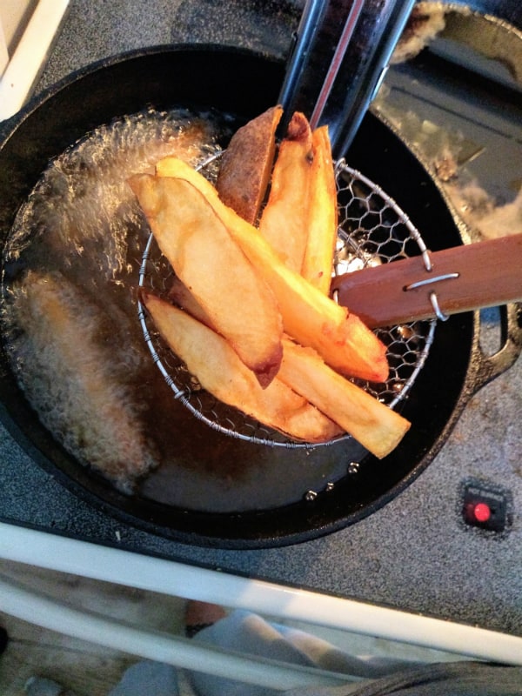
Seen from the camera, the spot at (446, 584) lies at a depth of 0.338 m.
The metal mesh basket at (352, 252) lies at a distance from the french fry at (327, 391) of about 0.105 m.
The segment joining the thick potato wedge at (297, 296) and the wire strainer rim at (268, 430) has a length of 0.086 m.
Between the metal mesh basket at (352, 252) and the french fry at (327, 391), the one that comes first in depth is the french fry.
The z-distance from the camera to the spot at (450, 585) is 0.338 m.
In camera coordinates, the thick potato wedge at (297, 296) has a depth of 0.251 m.
